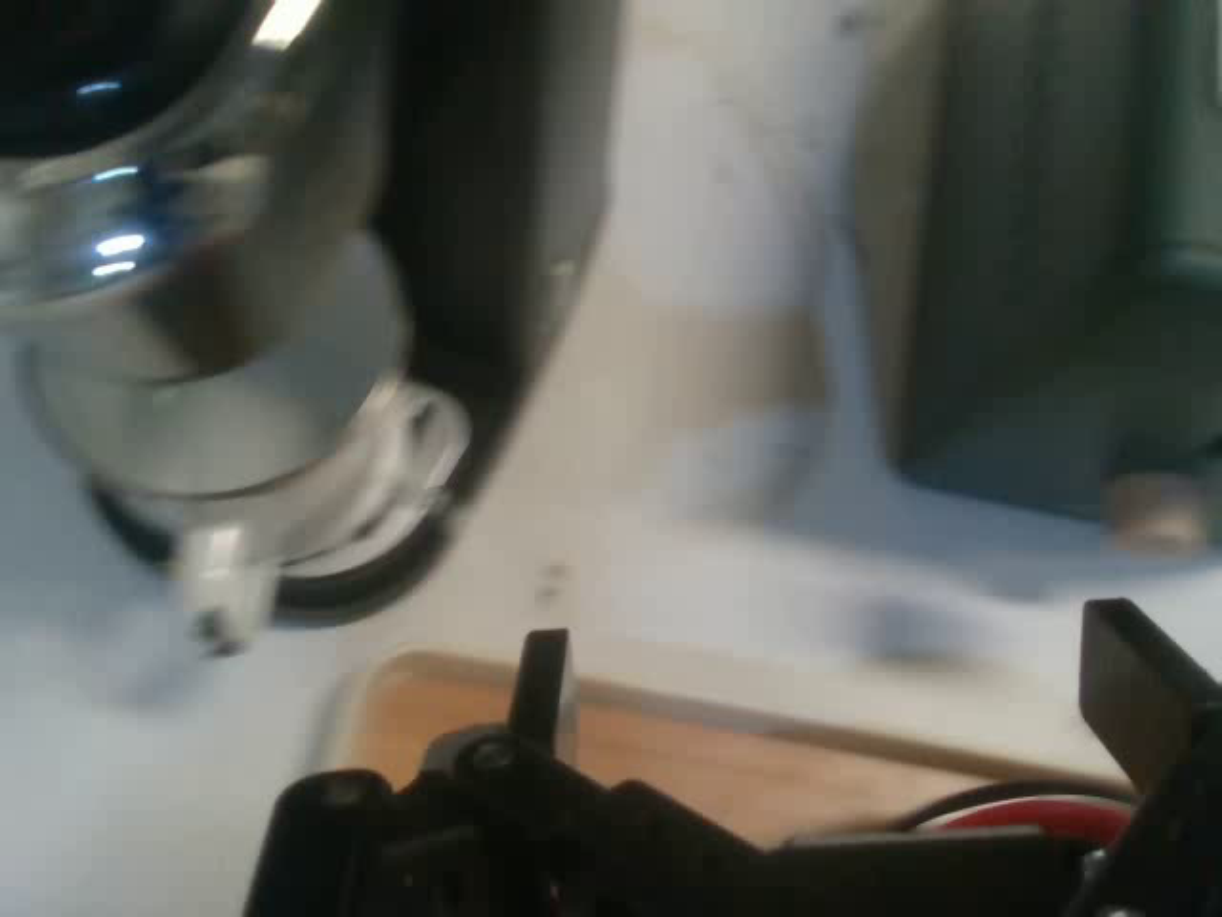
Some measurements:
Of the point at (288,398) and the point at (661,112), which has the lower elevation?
The one that's lower is the point at (661,112).
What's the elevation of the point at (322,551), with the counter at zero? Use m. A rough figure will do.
Measured up from the counter, the point at (322,551) is at 0.03 m.
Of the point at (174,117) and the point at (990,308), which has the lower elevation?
Of the point at (174,117) and the point at (990,308), the point at (990,308) is lower.
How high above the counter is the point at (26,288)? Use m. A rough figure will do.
The point at (26,288) is 0.19 m above the counter.
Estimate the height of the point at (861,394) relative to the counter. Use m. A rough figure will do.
The point at (861,394) is 0.00 m above the counter.
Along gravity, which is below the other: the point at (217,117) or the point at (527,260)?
Of the point at (217,117) and the point at (527,260), the point at (527,260) is lower.
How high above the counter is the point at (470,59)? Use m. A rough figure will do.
The point at (470,59) is 0.15 m above the counter.
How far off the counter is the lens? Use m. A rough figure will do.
The camera is 0.35 m above the counter.
